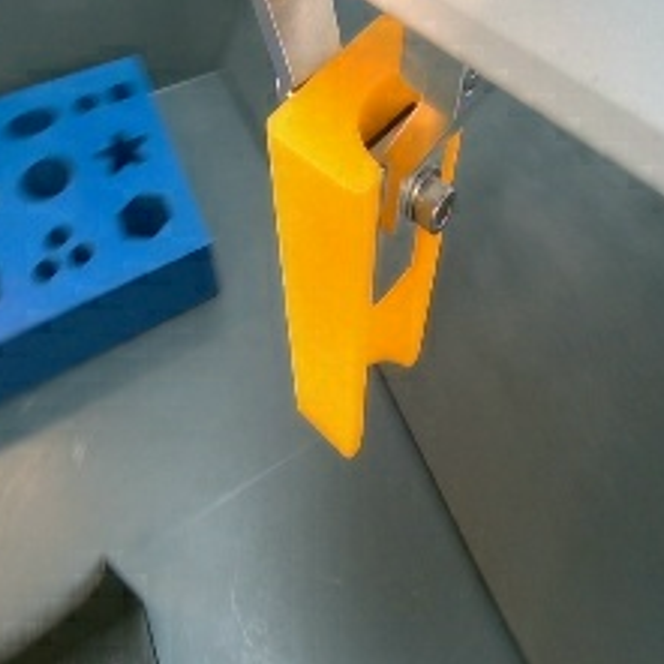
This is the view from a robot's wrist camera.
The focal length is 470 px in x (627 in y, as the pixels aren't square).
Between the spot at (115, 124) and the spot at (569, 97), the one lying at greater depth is the spot at (115, 124).
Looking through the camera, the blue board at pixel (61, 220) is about 38.4 cm away.
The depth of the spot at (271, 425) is 36.7 cm.
